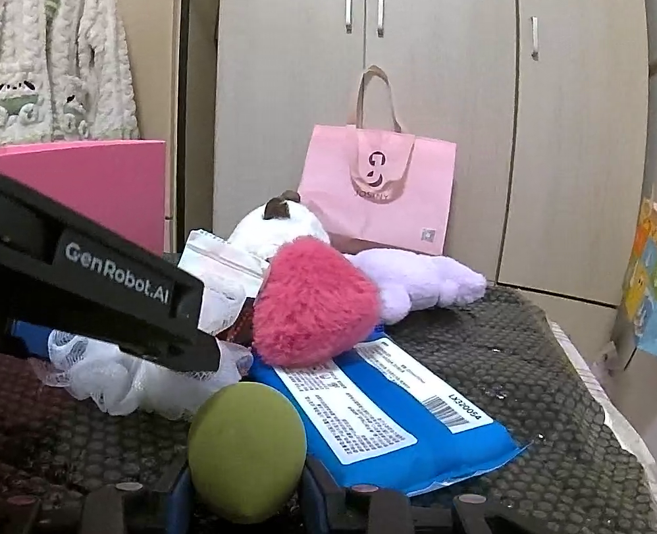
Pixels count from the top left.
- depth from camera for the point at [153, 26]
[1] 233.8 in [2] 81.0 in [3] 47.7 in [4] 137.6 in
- 3
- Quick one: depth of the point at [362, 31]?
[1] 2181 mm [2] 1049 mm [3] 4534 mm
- 2
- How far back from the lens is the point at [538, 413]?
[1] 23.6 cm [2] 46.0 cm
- 1
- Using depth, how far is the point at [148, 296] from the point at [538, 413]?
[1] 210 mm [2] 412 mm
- 1
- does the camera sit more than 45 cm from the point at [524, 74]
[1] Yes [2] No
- 1
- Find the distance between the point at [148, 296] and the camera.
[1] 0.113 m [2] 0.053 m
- 1
